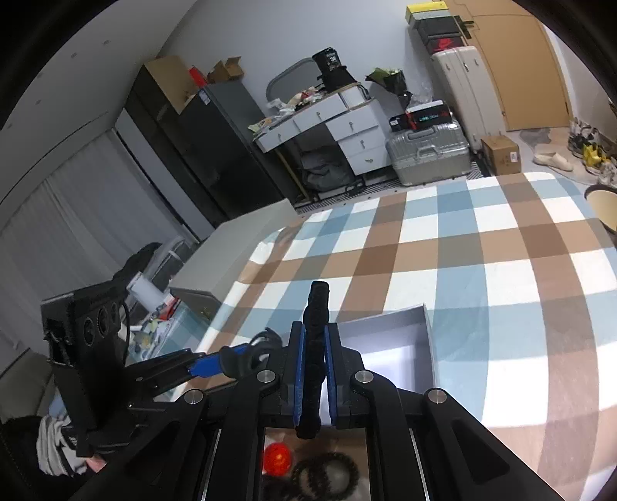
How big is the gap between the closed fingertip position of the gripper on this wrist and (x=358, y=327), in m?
0.095

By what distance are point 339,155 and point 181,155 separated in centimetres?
171.5

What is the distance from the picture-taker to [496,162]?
35.17 inches

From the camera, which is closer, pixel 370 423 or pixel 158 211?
pixel 370 423

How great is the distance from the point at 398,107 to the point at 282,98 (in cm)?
99.6

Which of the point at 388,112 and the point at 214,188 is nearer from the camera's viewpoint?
the point at 388,112

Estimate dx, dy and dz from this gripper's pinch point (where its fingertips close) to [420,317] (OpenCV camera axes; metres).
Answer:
(0.091, 0.007, 0.062)

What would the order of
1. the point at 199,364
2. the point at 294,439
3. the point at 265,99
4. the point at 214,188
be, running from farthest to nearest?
the point at 214,188
the point at 265,99
the point at 294,439
the point at 199,364

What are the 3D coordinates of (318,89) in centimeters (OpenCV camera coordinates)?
(2.4, -133.7, 141.2)

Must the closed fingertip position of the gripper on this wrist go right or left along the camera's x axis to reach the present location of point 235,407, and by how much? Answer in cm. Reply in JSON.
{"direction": "left", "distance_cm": 2.5}

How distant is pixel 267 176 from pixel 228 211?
831 mm

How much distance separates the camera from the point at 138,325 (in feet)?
3.095

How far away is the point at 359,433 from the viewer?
7.05 inches

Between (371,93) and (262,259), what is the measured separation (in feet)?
5.565

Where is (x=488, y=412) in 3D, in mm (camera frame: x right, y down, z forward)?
(145, 121, 131)

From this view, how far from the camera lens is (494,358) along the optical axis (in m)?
0.161

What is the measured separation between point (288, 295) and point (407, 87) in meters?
1.870

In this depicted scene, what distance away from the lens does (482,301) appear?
0.209m

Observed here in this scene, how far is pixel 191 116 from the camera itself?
5.322ft

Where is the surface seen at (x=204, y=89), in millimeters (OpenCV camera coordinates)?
(-915, -1475, 1387)

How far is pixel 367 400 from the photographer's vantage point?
0.069 metres

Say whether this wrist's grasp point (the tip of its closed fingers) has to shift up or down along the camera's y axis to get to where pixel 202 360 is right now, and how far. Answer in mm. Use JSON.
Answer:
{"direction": "down", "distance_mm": 40}

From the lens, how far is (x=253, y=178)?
198.5 centimetres

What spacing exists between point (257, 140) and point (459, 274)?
192.0 cm

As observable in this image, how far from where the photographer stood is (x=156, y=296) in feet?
3.567

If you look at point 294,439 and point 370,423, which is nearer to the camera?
point 370,423

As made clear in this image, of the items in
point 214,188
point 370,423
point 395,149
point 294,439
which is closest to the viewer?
point 370,423
